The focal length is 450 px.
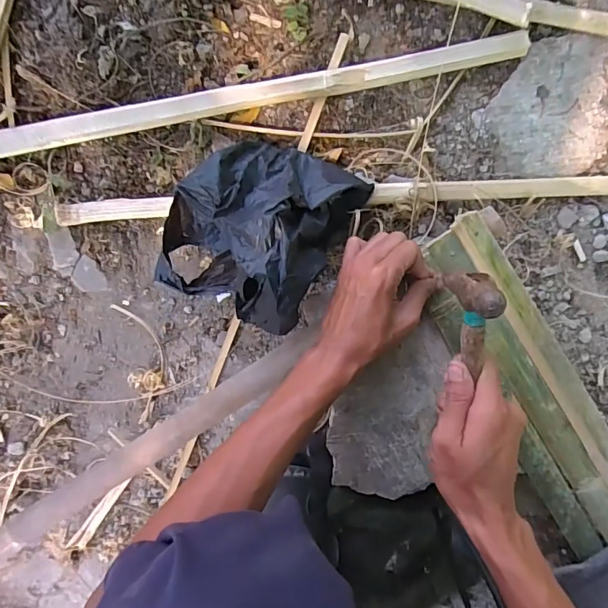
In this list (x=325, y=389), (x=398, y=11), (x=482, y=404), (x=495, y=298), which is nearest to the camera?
(x=495, y=298)

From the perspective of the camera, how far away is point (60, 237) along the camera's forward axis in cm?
53.0

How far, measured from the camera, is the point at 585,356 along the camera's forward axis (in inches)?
21.81

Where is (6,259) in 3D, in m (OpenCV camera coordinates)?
(-0.351, -0.052, 0.531)

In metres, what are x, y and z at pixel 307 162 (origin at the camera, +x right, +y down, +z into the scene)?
(0.004, -0.159, 0.507)

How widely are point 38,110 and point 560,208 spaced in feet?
1.987

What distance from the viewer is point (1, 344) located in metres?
0.542

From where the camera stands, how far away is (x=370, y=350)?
0.424 m

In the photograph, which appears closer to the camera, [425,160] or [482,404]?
[482,404]

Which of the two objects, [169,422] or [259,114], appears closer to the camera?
[169,422]

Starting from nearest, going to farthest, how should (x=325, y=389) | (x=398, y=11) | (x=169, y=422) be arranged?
1. (x=325, y=389)
2. (x=169, y=422)
3. (x=398, y=11)

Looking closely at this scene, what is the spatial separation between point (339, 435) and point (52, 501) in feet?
1.067

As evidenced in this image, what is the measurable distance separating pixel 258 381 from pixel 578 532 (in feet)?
1.328

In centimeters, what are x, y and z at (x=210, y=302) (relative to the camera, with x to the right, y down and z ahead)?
(-11.5, -0.1, 55.8)

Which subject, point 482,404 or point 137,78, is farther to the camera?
point 137,78

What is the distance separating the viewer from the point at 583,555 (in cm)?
51.3

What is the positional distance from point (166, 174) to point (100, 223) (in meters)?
0.096

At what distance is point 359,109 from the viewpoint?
534mm

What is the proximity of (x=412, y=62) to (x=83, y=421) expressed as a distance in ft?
1.912

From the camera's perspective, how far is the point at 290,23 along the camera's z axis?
519 mm

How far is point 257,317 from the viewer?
448 millimetres

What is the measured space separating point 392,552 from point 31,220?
56.8 cm

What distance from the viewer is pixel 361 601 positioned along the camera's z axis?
50.2 cm
